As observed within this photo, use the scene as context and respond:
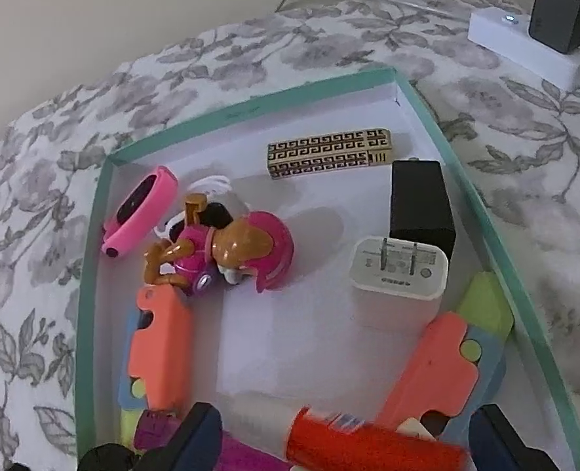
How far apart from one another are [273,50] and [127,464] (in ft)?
1.219

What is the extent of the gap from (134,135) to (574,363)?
1.232 feet

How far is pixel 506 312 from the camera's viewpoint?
171 millimetres

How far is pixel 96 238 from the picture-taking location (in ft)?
0.824

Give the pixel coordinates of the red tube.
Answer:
[372,458]

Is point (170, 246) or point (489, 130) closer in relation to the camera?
point (170, 246)

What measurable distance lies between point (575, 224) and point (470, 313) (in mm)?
105

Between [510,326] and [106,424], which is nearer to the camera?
[510,326]

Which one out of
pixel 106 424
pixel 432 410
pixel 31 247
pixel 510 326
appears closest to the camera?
pixel 432 410

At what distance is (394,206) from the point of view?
0.187 m

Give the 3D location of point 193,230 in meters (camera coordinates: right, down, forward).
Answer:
(-0.051, -0.003, 0.209)

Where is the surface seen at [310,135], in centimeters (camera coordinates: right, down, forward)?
(1.3, -7.2, 28.5)

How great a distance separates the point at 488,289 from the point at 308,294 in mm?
94

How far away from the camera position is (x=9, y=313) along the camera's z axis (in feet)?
0.891

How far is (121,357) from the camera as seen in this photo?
0.715 ft

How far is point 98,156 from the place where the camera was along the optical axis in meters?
0.343

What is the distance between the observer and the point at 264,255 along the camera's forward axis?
0.196 metres

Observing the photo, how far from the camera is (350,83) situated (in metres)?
0.281
